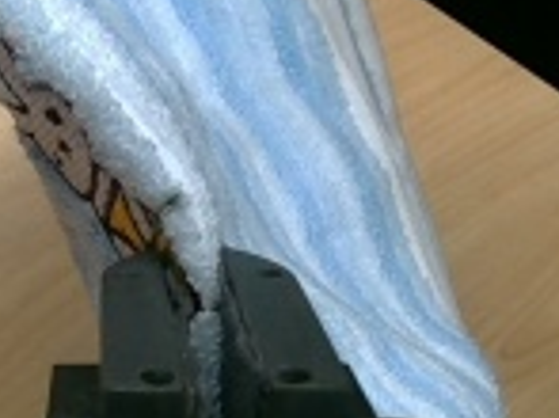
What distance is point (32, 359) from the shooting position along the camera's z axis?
0.266 meters

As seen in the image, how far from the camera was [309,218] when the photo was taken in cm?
14.7

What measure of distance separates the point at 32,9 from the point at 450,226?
29.9cm

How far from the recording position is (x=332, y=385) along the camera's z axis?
7.9 cm

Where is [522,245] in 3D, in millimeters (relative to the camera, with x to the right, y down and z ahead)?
(101, 16, 380)

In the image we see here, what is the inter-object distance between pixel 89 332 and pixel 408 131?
0.201 metres

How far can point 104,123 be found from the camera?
9.6 centimetres

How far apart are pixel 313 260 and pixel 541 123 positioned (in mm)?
333

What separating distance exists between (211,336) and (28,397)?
178 mm

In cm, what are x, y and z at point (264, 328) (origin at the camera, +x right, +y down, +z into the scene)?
(-0.2, 1.3, 8.8)

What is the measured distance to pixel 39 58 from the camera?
0.095 m

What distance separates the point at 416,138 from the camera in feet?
1.359

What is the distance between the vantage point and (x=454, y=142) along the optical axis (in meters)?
0.419

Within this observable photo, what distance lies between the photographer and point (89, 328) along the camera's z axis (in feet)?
0.925

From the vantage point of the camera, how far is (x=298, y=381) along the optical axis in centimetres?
8.1

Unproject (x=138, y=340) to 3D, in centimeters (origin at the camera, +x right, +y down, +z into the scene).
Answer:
(-1.4, 1.3, 8.4)
